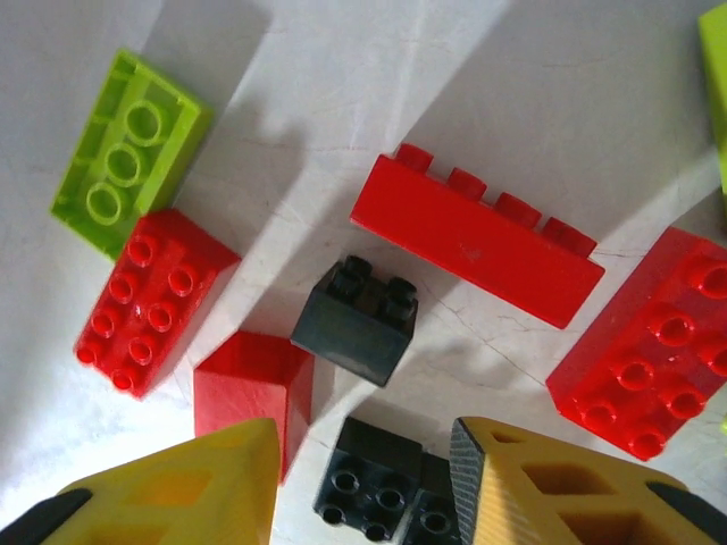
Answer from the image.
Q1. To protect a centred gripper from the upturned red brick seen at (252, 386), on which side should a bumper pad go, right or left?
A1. left

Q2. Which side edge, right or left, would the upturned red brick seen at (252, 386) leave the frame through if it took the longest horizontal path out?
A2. right

